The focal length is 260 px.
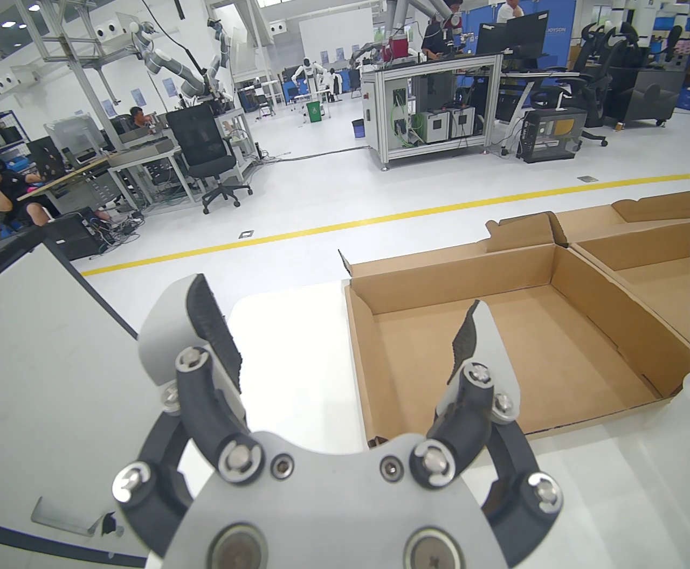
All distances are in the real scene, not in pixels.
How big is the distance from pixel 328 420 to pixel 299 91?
7.537 m

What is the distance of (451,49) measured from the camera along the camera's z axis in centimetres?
251.1

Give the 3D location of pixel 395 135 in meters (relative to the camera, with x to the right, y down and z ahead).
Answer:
(0.658, -1.681, 2.795)

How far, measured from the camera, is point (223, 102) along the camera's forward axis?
3.338 meters

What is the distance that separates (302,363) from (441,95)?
3589 millimetres

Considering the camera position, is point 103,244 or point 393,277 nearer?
point 393,277

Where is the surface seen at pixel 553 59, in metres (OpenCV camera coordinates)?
(3.687, -3.873, 3.893)

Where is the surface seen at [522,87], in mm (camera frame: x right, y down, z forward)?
(1810, -1948, 2330)

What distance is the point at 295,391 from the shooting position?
1.120 feet

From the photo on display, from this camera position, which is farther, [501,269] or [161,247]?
[161,247]

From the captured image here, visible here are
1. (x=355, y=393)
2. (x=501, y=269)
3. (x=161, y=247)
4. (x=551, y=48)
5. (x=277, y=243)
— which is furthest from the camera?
(x=551, y=48)

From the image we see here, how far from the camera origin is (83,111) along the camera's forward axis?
330.5 cm

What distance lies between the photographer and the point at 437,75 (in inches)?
105.52

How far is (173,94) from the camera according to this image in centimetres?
350.3

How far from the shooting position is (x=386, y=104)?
2.545 m

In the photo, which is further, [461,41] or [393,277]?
[461,41]

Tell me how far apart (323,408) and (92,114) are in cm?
507.3

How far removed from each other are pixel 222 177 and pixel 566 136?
3813 mm

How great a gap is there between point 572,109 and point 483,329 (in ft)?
11.719

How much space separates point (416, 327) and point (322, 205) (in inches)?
90.13

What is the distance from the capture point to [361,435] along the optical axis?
0.287 m

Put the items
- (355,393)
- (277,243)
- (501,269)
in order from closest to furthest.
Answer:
(355,393)
(501,269)
(277,243)

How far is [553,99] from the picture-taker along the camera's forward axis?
2586mm
